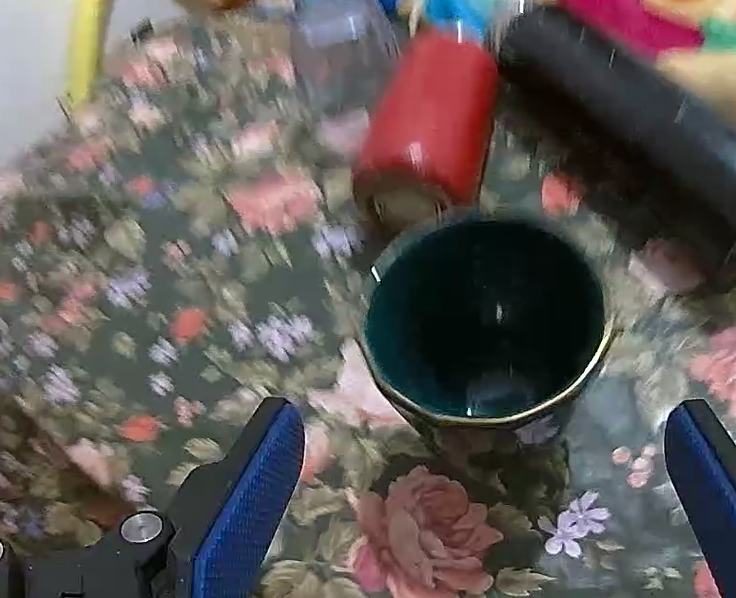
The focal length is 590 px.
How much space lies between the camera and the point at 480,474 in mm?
225

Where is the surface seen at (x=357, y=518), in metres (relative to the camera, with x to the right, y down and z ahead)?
(-0.007, 0.089, 0.228)

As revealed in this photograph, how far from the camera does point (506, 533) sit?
8.22 inches

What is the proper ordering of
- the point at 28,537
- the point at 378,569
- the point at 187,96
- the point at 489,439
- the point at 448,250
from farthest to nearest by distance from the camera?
the point at 187,96
the point at 28,537
the point at 378,569
the point at 448,250
the point at 489,439

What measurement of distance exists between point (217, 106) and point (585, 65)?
0.963ft

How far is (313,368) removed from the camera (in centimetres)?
27.4

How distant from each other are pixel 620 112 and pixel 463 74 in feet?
0.275

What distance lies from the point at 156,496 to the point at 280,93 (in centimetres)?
29.4

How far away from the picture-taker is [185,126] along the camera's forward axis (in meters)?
0.450

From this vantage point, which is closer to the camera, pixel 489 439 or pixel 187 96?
pixel 489 439

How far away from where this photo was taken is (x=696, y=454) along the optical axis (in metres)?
0.084

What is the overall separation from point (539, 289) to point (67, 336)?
285 millimetres

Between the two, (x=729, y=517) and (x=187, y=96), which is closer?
(x=729, y=517)

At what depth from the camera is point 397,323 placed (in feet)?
0.605

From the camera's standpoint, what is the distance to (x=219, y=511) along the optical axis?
0.087 metres

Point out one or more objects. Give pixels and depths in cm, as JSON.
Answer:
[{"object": "floral tablecloth", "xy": [459, 545], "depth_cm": 21.1}, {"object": "dark green cup", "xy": [488, 331], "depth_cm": 20.9}]

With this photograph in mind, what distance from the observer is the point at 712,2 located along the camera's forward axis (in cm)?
51.2

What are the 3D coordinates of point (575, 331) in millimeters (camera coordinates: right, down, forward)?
(64, 11, 176)
